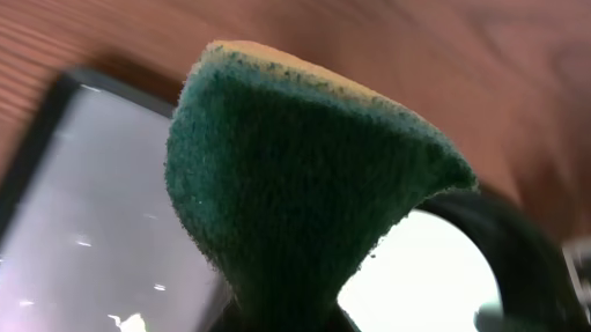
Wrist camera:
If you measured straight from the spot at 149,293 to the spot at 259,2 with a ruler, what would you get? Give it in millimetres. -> About 271mm.
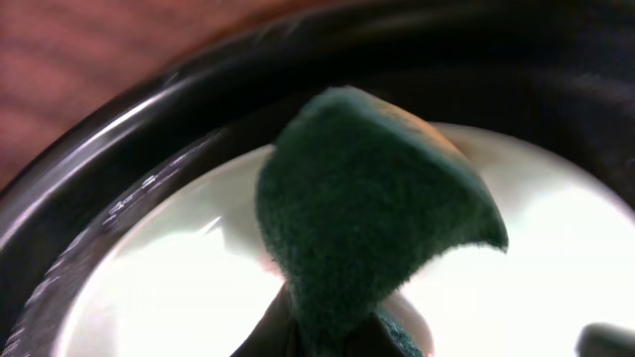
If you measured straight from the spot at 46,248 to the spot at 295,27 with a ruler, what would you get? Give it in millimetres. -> About 96mm.
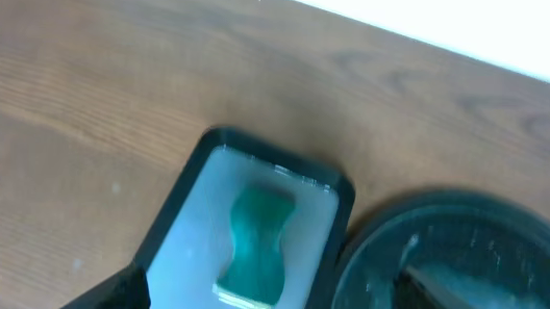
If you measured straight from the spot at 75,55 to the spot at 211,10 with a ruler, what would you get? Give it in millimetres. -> About 208mm.
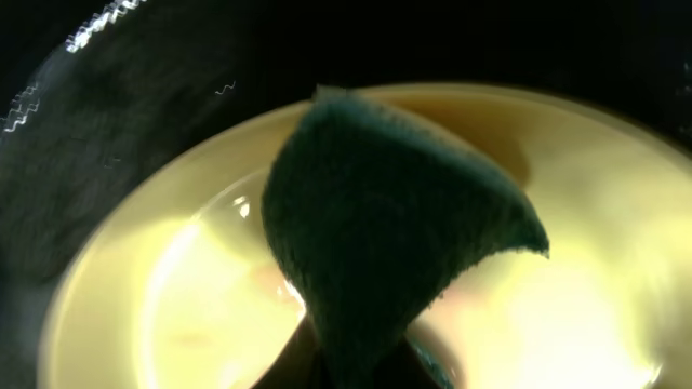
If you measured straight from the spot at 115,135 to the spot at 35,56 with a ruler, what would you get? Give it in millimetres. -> About 23mm.
